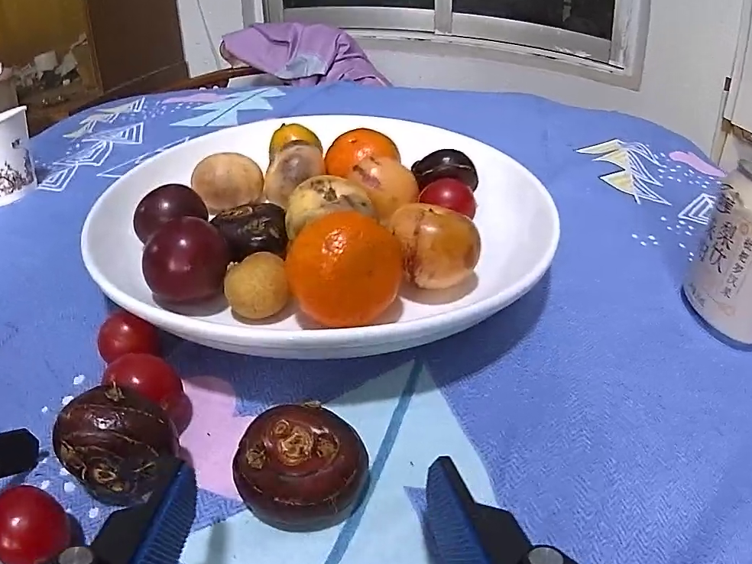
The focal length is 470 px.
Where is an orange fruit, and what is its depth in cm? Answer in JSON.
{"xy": [341, 265], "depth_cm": 17.3}
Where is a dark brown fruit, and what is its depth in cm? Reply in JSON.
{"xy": [299, 461], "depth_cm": 13.2}
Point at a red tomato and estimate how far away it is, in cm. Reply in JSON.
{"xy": [27, 524], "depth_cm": 12.1}
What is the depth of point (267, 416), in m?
0.143
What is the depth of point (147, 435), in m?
0.138
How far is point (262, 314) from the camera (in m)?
0.195
